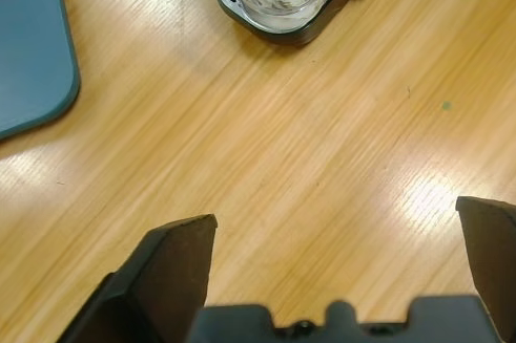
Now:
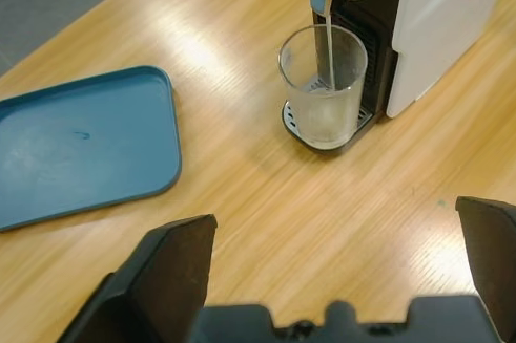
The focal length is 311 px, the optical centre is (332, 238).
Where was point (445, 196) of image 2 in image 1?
[450, 96]
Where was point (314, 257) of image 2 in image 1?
[283, 192]
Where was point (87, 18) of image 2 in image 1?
out of view
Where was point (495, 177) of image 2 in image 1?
[515, 67]
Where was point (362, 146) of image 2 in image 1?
[334, 30]
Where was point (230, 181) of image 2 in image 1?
[153, 94]
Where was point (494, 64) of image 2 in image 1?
out of view
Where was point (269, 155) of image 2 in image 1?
[205, 52]
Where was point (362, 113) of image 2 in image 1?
out of view
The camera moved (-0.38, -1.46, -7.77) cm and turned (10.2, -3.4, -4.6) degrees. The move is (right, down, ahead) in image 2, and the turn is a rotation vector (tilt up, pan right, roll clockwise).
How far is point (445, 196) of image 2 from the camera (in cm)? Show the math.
Same point in image 1: (450, 96)
Lens distortion: small
Corrected for the turn = (450, 96) rotated by (-10.2, 3.4, 4.6) degrees = (472, 166)
Shift in y = 166 - 196 = -30 px
Pixels from centre = 166 - 238 = -72 px
Depth = (focal length * move down - pixels from centre * move ahead) / shift = (311 * (-1.46) - (-72) * (-7.77)) / (-30) = (-454.06 - 559.44) / (-30) = -1013.5 / (-30) = 33.8 cm
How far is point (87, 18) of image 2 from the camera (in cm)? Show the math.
Same point in image 1: out of view, so can't triangulate
Depth by eye ≈ 40.8 cm
